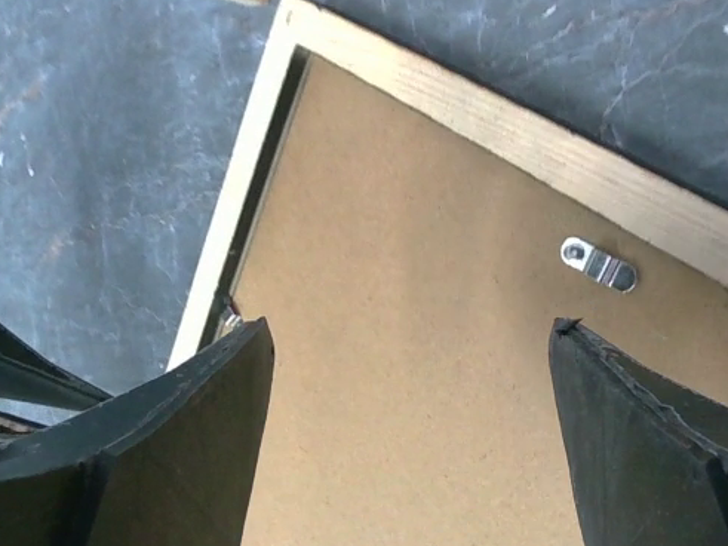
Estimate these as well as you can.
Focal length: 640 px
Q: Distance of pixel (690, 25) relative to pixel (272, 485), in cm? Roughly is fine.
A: 22 cm
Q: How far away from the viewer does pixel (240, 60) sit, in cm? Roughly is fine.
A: 28 cm
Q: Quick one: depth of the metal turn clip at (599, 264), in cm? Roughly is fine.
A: 17 cm
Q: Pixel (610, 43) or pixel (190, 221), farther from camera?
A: pixel (190, 221)
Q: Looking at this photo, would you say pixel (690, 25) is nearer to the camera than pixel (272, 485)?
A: yes
